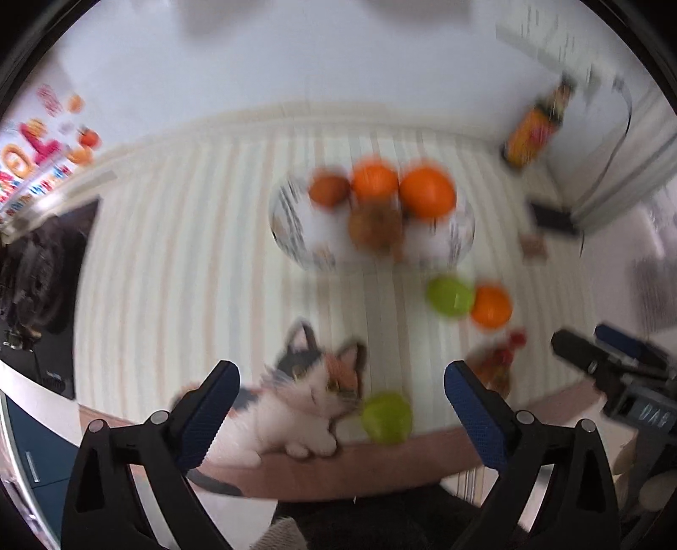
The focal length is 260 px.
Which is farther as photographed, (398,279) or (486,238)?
(486,238)

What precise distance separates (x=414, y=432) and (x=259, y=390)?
0.631ft

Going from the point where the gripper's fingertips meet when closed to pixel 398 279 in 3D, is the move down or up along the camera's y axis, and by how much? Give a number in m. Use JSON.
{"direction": "up", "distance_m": 0.045}

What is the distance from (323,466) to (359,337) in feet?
0.545

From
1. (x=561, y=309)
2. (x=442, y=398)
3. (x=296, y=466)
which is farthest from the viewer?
(x=561, y=309)

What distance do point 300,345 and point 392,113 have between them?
38.9 cm

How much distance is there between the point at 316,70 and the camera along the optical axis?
10.92 inches

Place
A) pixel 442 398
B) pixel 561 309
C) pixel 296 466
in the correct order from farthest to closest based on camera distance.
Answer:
1. pixel 561 309
2. pixel 442 398
3. pixel 296 466

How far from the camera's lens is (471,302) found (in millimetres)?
272

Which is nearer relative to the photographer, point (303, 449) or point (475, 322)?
point (303, 449)

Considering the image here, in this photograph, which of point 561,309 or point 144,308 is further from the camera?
point 561,309

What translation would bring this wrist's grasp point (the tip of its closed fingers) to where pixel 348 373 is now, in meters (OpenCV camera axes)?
(0.010, 0.065, 0.157)

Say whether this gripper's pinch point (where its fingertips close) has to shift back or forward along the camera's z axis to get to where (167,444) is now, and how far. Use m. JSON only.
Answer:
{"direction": "back", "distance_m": 0.075}

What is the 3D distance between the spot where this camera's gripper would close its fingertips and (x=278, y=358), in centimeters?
17.9

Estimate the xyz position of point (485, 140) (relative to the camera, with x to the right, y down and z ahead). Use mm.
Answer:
(290, -292, 396)

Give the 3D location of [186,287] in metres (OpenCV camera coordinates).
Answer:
(-0.205, -0.001, 0.303)

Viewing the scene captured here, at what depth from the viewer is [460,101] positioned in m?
0.326

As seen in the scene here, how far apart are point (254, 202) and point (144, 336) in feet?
0.813

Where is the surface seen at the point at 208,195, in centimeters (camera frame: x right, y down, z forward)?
(-20.1, -14.0, 34.2)

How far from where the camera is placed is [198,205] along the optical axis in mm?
337

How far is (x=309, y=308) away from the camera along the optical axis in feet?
1.004

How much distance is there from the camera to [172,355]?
0.910ft

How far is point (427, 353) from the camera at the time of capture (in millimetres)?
299

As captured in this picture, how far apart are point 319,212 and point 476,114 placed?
35.2 centimetres

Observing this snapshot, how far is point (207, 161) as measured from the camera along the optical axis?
360mm

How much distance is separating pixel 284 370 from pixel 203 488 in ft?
0.699

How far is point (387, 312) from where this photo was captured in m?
0.310
